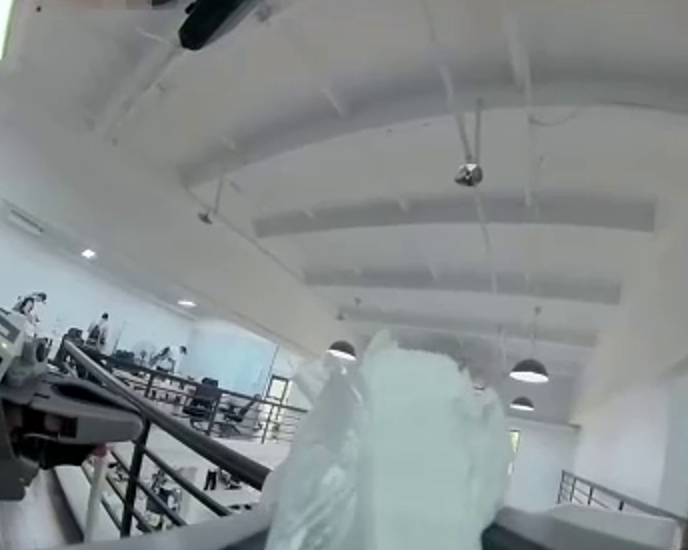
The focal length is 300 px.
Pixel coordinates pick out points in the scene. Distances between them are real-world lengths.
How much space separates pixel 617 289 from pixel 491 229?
225.2 cm

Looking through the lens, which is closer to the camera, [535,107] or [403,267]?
[535,107]

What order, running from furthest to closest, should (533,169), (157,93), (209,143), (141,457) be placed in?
(209,143) → (157,93) → (533,169) → (141,457)

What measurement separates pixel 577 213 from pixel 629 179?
0.65 metres

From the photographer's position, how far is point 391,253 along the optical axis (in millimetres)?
4618

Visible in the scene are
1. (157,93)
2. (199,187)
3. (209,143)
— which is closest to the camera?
(157,93)

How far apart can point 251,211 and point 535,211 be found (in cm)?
391.5

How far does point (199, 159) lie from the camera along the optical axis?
3789 millimetres

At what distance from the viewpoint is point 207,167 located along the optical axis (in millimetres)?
3824

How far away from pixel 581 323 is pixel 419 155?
12.780 feet

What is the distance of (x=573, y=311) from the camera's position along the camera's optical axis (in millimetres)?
3872

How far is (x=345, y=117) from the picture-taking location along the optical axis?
105.03 inches

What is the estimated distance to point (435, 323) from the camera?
568.2cm

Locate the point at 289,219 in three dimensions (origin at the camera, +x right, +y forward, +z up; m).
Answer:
(-0.835, 4.678, 0.853)

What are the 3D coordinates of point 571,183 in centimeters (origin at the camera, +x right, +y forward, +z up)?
(209.5, 240.3, 97.4)

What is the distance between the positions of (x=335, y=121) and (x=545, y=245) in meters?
2.72

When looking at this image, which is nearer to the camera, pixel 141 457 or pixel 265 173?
pixel 141 457

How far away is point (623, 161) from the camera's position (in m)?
1.93

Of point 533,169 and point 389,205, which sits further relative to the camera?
point 389,205

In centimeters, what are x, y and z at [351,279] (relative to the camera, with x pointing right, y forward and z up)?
(12.0, 546.0, -6.7)

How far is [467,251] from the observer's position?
394.4cm

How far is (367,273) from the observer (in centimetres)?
534.7

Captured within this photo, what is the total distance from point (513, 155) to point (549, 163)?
1.111ft
